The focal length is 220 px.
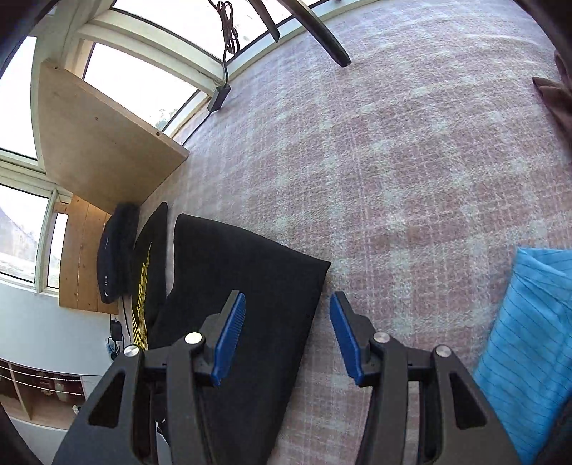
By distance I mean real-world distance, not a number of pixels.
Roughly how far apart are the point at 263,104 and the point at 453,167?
8.63 inches

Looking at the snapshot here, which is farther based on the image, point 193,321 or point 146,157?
point 146,157

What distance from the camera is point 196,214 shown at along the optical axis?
272 millimetres

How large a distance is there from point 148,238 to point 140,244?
0.220 ft

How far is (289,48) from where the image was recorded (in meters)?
0.231

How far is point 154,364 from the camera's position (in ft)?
0.202

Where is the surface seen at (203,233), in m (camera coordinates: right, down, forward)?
(-0.085, -0.004, 0.214)

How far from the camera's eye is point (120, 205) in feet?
1.684

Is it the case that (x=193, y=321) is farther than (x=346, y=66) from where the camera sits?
Yes

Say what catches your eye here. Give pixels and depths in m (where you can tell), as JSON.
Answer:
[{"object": "checked cloth", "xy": [393, 161], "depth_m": 0.119}, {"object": "black garment", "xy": [250, 297], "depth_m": 0.171}, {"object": "blue striped garment", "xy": [528, 343]}]

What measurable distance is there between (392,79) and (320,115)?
71 mm

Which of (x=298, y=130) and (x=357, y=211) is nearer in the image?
(x=357, y=211)

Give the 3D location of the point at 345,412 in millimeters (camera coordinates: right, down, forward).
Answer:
(39, 115, 106)

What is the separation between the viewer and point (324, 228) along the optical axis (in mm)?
145

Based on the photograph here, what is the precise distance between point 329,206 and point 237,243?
87 mm

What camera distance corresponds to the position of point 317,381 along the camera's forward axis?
12.5 cm

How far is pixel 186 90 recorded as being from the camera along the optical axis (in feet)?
1.164

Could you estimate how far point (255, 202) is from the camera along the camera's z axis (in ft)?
0.642
